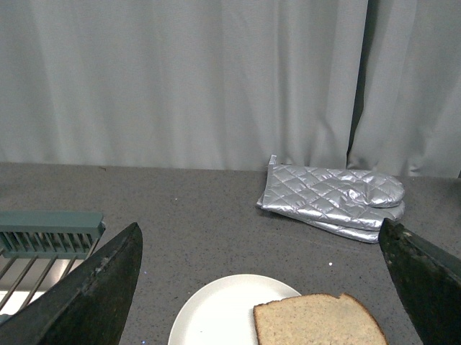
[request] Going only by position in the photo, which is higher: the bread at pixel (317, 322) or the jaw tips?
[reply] The jaw tips are higher in the photo.
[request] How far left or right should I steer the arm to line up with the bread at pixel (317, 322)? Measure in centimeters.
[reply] Lining my fingers up with the bread at pixel (317, 322) takes a sideways move of 8.9 centimeters to the right.
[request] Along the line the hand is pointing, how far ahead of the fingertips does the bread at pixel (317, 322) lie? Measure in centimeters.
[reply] The axial distance from the jaws to the bread at pixel (317, 322) is 12.0 centimeters.
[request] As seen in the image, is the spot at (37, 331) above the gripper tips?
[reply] No.
